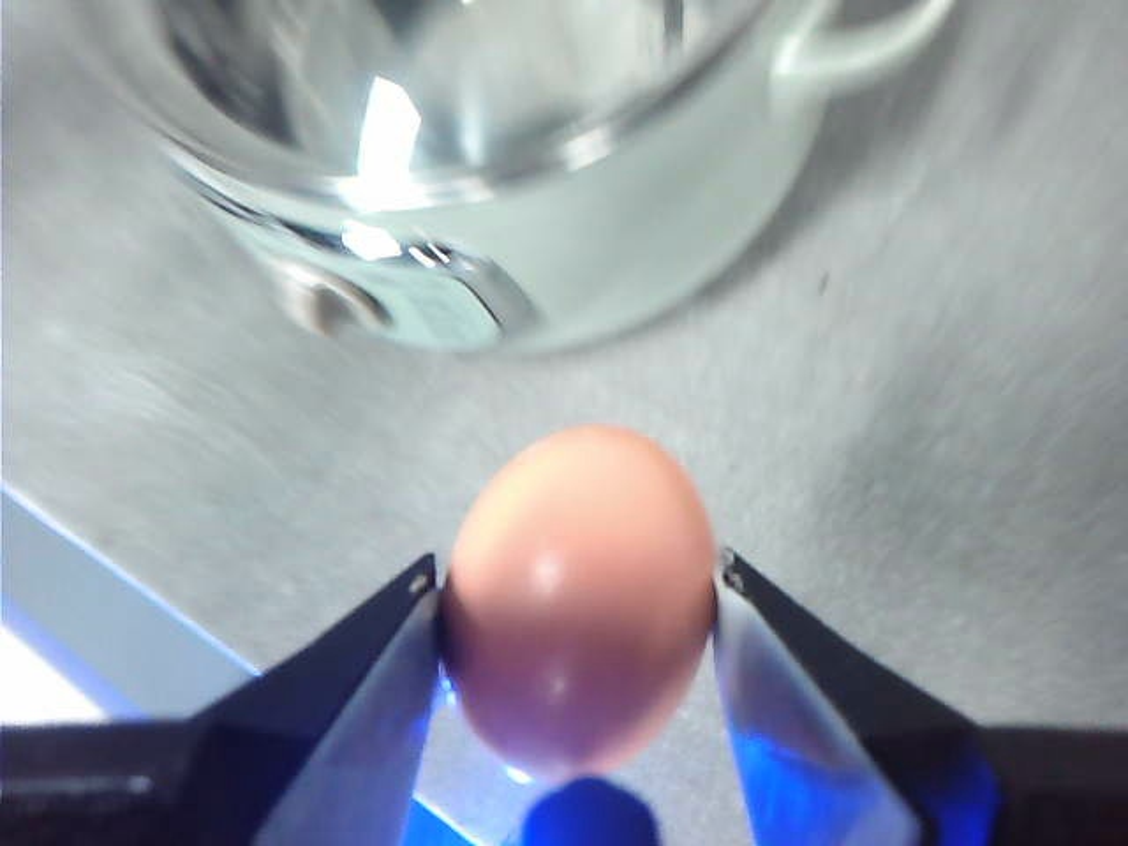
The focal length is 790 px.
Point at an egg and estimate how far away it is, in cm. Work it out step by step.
Pixel: (577, 591)
Endpoints: (516, 768), (638, 433)
Size in the image = sqrt((638 - 516)**2 + (768 - 433)**2) = 357 px
Actual size ~ 5.4 cm
Distance from the camera = focal length * actual size / size in the image = 790 * 5.4 / 357 = 11.9 cm
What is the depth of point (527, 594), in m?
0.111
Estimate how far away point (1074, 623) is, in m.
0.285
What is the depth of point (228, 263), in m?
0.379
